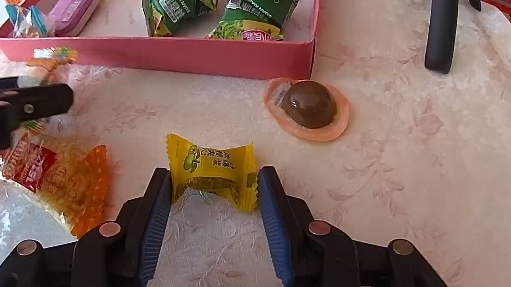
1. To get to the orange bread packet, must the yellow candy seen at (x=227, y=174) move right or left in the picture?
left
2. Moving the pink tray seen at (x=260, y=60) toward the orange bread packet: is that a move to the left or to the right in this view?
left
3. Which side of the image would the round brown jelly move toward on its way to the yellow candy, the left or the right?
left
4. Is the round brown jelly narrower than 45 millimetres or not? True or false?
True.
